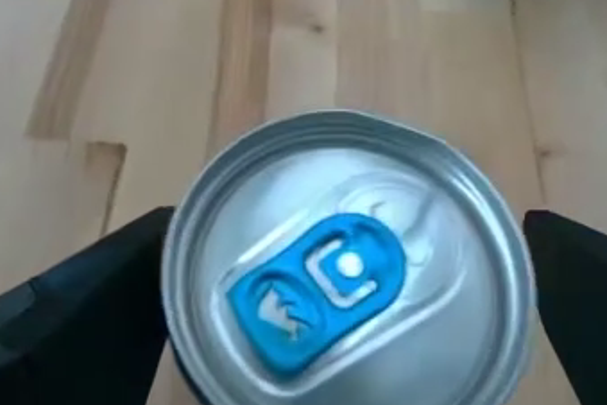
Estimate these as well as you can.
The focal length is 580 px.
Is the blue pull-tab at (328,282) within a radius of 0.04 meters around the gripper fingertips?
yes
